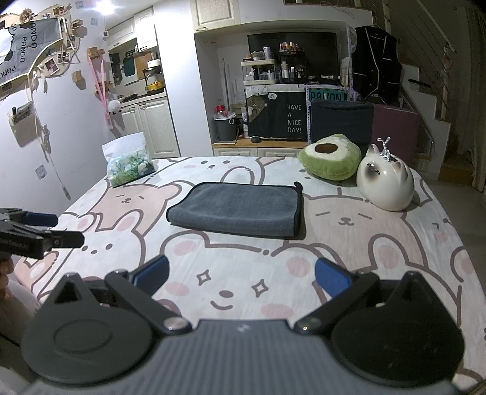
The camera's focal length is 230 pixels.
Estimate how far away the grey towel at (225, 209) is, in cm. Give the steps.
Physical size ≈ 29.9 cm
Opposite edges: (168, 209), (301, 210)
Apparent size = √((301 − 168)² + (210 − 209)²) = 133 px
Distance = focal length × physical size / apparent size = 230 × 29.9 / 133 = 51.7 cm
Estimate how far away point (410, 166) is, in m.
1.80
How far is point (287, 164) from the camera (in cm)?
69.5
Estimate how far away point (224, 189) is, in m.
0.60
